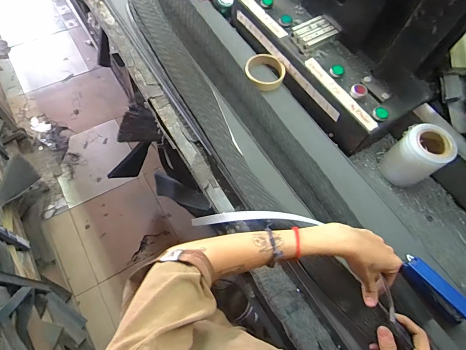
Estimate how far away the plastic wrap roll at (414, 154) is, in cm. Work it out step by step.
Endpoints: (383, 175), (447, 132)
Actual size ≈ 14.7 cm
Size in the image = sqrt((447 - 383)^2 + (175 - 132)^2) = 77 px
Focal length ≈ 310 px
Depth = focal length * actual size / size in the image = 310 * 14.7 / 77 = 59.2 cm
